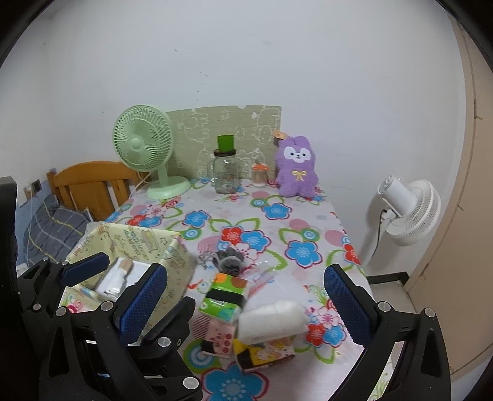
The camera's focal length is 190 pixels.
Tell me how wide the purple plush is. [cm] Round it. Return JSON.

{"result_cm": 13}

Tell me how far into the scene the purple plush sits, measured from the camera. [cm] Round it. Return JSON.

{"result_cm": 57}

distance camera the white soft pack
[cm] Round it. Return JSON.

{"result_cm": 21}

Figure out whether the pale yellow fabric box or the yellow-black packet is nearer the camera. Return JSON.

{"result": "yellow-black packet"}

